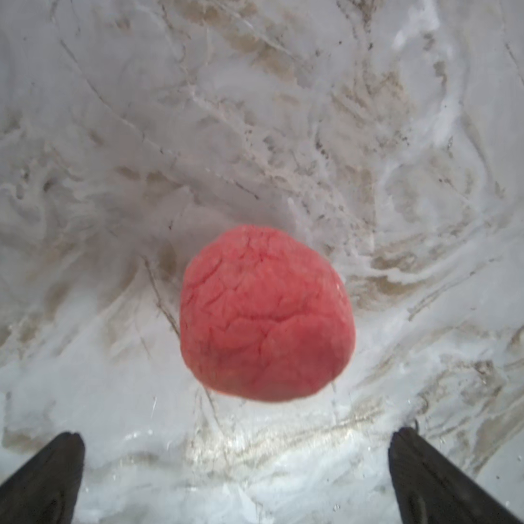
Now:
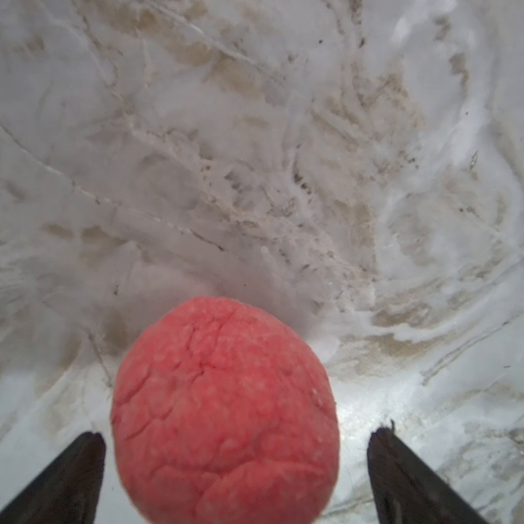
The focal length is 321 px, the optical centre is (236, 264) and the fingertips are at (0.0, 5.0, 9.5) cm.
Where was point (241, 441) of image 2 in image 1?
[294, 299]
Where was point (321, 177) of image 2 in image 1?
[336, 146]
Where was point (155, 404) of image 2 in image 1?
[227, 280]
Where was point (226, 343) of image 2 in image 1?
[275, 246]
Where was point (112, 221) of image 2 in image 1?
[172, 168]
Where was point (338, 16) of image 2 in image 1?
[354, 25]
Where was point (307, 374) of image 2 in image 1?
[332, 274]
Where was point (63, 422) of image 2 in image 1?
[117, 337]
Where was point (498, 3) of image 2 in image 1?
[469, 27]
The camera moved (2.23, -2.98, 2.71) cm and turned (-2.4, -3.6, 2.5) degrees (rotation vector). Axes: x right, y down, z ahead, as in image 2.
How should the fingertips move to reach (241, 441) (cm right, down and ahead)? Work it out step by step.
Same point in image 1: (294, 299)
Lens distortion: small
Without the rotation = (294, 299) rotated by (2.4, 3.6, -2.5) degrees = (316, 283)
Parallax in y = 283 − 441 = -158 px
Pixels from centre = 283 − 264 = 19 px
Depth = (focal length × move down − pixels from centre × move ahead) ÷ parallax = (321 × (-2.98) − 19 × 2.71) ÷ (-158) = (-956.58 − 51.49) ÷ (-158) = -1008.07 ÷ (-158) = 6.4 cm
Right of the camera ≈ 0.1 cm
Down from the camera ≈ 3.3 cm
From the fingertips = (right, down, depth) − fingertips = (0.1, 3.3, 6.4) − (0.0, 5.0, 9.5) = (0.1, -1.7, -3.1) cm
Is that point where the fingertips would close? no
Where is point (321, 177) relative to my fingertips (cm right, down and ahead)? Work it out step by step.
Same point in image 1: (336, 146)
Lens distortion: small
Without the rotation = (336, 146) rotated by (2.4, 3.6, -2.5) degrees = (355, 123)
Parallax in y = 123 − 177 = -54 px
Pixels from centre = 123 − 264 = -141 px
Depth = (focal length × move down − pixels from centre × move ahead) ÷ parallax = (321 × (-2.98) − (-141) × 2.71) ÷ (-54) = (-956.58 − (-382.11)) ÷ (-54) = -574.47 ÷ (-54) = 10.6 cm
Right of the camera ≈ 2.8 cm
Down from the camera ≈ -2.7 cm
From the fingertips = (right, down, depth) − fingertips = (2.8, -2.7, 10.6) − (0.0, 5.0, 9.5) = (2.8, -7.7, 1.1) cm
Is that point where the fingertips would close? no
